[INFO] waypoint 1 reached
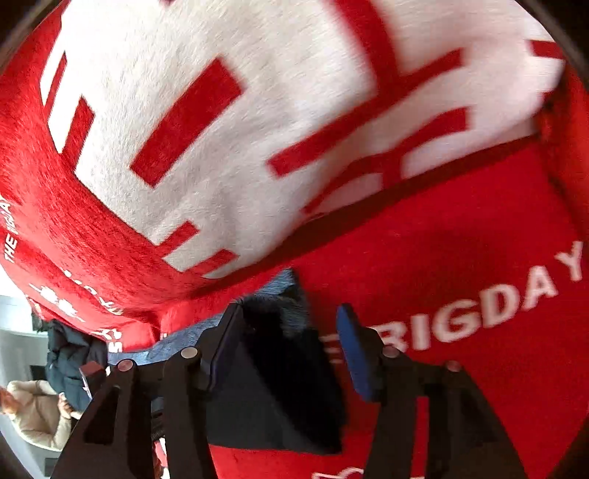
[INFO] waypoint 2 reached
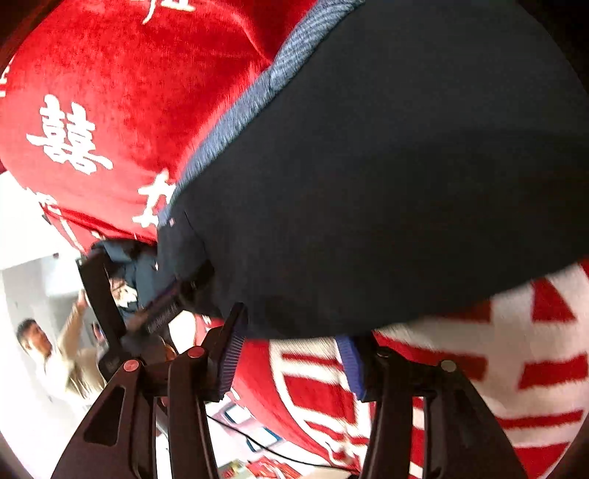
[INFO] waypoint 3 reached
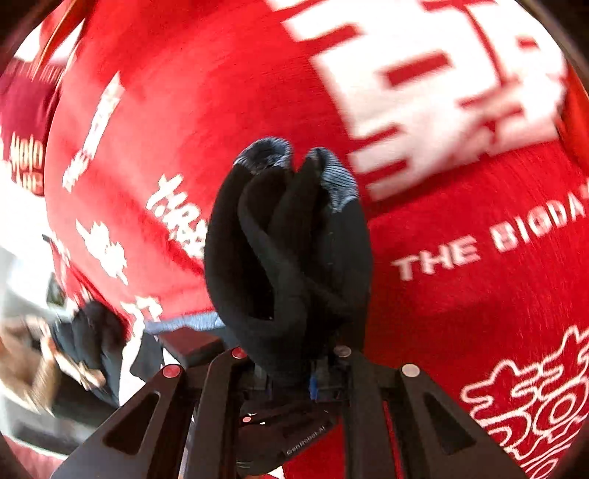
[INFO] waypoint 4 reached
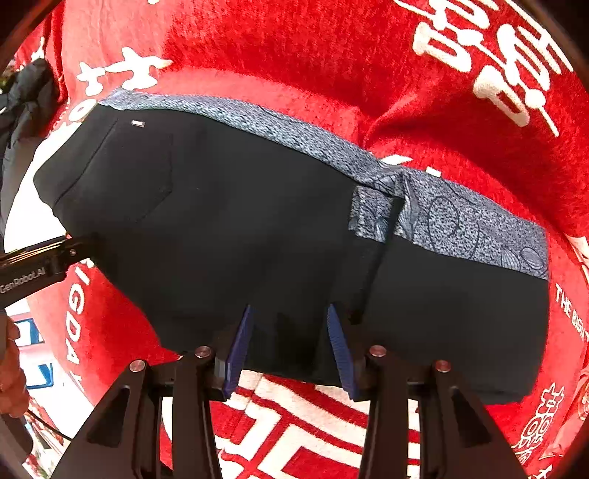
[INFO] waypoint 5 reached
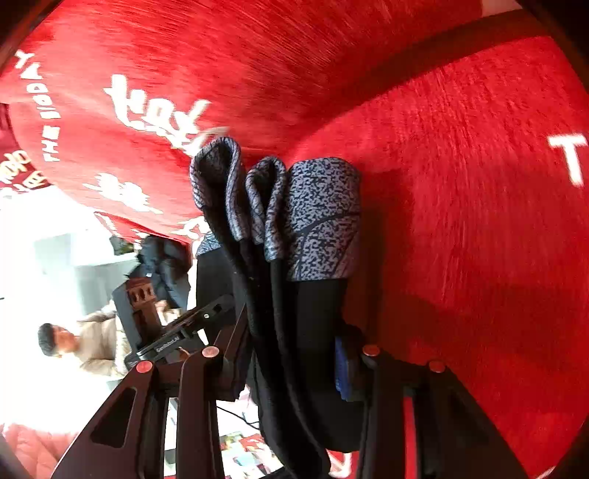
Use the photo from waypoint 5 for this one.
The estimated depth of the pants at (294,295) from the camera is 88 mm.
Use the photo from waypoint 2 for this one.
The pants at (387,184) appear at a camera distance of 96 mm.
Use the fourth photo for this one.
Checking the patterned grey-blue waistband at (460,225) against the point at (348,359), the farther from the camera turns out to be the patterned grey-blue waistband at (460,225).
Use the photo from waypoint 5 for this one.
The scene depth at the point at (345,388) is 62 mm.
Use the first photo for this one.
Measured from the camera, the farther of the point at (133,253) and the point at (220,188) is the point at (133,253).
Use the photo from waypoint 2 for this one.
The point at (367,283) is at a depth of 111 mm.
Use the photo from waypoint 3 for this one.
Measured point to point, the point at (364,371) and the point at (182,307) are 501 mm apart.
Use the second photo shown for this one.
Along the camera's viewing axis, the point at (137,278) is 668 mm out.
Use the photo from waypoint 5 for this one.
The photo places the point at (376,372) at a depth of 59 mm.
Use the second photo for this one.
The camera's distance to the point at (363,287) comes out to 113 mm.
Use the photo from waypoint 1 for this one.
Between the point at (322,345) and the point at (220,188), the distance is 118 mm.
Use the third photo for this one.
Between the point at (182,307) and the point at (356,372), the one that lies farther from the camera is the point at (182,307).
